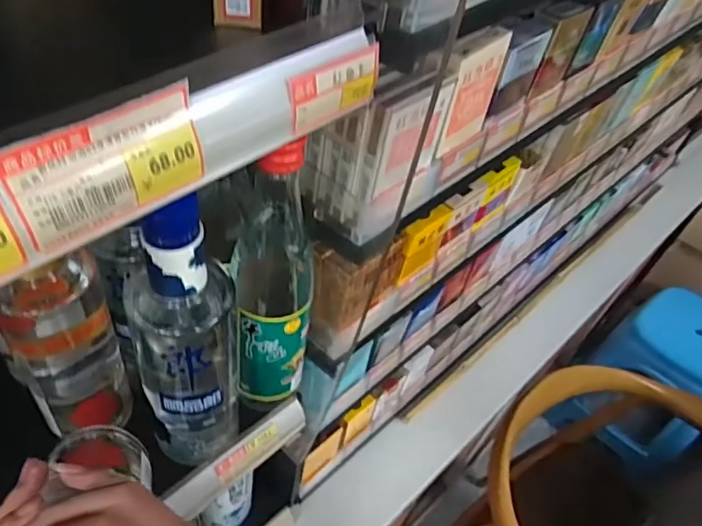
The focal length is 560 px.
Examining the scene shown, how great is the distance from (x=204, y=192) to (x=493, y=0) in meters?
0.216

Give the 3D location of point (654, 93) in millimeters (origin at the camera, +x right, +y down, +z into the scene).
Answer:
(399, -225, 814)

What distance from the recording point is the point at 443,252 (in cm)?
56.9

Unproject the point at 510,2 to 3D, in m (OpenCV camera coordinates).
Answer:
(0.096, -0.159, 0.363)

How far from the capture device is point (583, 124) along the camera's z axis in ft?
2.164

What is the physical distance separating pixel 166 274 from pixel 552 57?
35.7 centimetres

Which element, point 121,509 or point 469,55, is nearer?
point 121,509

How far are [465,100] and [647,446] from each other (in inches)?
58.13

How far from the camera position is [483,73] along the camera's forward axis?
395 mm

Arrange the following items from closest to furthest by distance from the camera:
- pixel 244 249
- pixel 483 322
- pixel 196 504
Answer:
1. pixel 244 249
2. pixel 196 504
3. pixel 483 322

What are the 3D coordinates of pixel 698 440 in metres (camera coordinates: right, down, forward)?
(0.810, 0.423, 1.434)

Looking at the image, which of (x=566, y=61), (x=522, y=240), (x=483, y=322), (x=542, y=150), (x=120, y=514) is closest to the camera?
(x=120, y=514)

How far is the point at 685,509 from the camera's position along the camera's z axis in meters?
0.915

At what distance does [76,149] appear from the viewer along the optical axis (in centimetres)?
17.4

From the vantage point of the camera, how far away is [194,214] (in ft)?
0.973

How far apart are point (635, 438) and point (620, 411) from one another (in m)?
0.076

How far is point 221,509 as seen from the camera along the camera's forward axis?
2.009 ft

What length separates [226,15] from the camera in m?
0.259

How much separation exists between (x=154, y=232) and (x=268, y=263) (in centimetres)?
9.9

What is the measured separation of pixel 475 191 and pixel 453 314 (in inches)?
9.78

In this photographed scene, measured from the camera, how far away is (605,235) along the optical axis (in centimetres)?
120.9

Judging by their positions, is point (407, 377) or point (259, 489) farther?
point (407, 377)

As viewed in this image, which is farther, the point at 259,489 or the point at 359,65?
the point at 259,489
